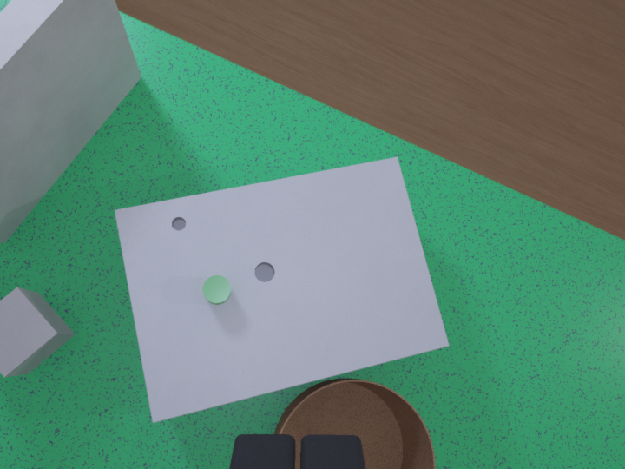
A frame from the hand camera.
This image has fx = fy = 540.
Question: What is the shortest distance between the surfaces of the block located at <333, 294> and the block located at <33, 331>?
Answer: 6 cm

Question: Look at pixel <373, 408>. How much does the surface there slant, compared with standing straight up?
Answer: 90 deg

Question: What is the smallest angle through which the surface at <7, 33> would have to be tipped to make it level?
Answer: 0 deg

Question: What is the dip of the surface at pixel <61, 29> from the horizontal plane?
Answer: 90 deg

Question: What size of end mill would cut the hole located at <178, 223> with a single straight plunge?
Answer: 1 cm

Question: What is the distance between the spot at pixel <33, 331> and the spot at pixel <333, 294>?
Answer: 21 cm

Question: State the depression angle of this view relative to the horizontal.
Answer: 76 deg

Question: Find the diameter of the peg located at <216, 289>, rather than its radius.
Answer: 2 cm

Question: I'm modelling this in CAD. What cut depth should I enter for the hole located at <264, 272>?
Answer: 1 cm

